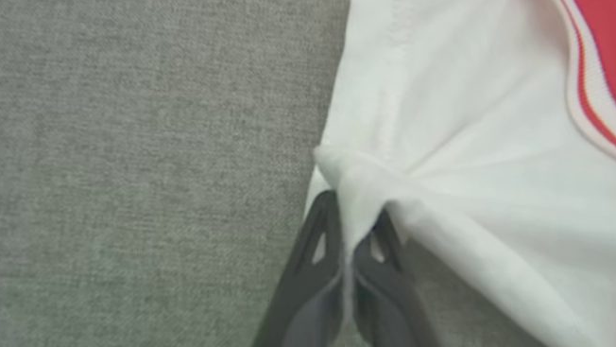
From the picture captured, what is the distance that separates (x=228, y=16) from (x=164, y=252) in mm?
70

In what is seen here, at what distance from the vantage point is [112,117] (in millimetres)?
122

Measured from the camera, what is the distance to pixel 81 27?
0.129 metres

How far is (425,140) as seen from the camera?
0.394 feet

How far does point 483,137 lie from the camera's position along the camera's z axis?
12.3 centimetres

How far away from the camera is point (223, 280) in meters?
0.113

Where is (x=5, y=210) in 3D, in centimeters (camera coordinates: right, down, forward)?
(-7.2, 0.9, 11.2)

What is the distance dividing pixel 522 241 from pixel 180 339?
8.8cm

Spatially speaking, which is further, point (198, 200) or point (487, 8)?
point (487, 8)

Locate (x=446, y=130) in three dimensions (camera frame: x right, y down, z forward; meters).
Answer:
(0.038, -0.012, 0.123)

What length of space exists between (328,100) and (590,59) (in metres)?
0.084

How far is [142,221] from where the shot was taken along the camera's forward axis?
0.377 feet

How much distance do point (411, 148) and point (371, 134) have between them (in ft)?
0.037

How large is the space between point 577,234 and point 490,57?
5.5 cm

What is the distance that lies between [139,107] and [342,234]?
6.8 cm

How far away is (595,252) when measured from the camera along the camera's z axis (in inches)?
4.59

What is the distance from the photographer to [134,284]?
11.0 cm

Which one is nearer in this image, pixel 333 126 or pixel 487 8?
pixel 333 126

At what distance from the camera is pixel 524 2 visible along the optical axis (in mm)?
141

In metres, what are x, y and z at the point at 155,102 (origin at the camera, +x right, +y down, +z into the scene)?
(-0.040, -0.019, 0.124)
